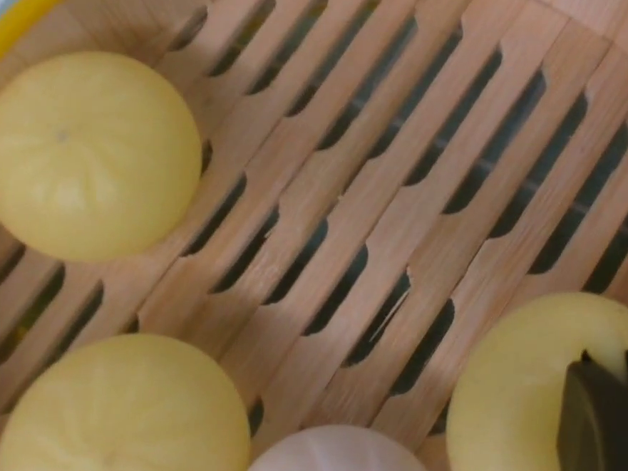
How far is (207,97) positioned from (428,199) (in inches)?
2.71

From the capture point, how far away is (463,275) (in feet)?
0.53

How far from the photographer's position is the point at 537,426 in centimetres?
11.1

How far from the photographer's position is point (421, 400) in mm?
155

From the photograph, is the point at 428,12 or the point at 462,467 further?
the point at 428,12

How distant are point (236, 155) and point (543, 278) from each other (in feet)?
0.29

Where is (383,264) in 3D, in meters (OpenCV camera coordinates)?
(0.018, 0.007, 0.165)

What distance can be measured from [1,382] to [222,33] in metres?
0.11

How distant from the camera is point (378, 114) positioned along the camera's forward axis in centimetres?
17.7

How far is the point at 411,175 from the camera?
17.4cm

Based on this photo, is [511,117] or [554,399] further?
[511,117]

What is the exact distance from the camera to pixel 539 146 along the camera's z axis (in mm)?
169

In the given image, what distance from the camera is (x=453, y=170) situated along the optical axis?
17.0cm

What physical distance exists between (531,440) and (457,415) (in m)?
0.01

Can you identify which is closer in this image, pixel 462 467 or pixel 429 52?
pixel 462 467

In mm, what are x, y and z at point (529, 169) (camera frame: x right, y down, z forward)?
(57, -17, 168)

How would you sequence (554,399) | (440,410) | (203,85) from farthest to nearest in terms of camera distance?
1. (203,85)
2. (440,410)
3. (554,399)

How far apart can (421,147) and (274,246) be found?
1.87 inches

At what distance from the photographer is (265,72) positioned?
0.19m

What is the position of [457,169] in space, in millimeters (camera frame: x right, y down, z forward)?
(38, -17, 169)

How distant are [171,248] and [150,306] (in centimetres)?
1.6

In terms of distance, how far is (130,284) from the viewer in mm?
175

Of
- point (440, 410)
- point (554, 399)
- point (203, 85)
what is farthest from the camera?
point (203, 85)
